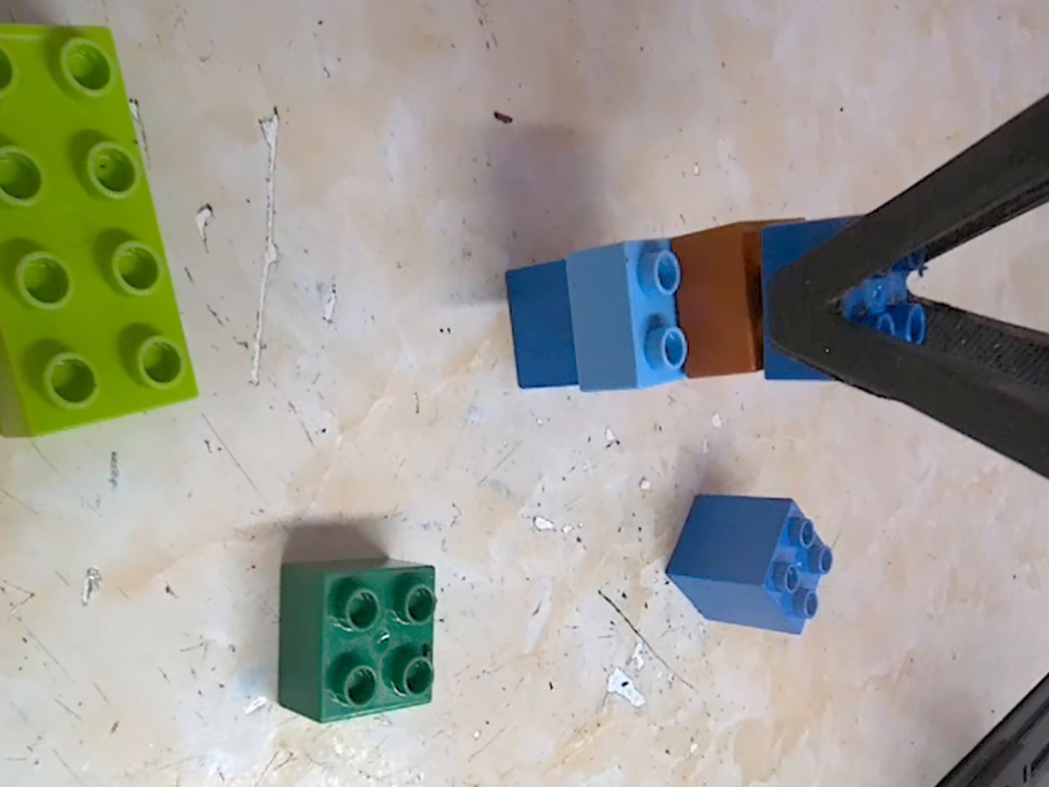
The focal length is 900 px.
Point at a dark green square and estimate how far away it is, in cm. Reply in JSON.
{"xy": [356, 637], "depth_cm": 20.3}
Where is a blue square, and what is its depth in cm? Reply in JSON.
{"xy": [751, 580], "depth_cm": 29.0}
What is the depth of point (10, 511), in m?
0.171
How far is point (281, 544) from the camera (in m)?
0.211
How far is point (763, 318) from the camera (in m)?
0.200
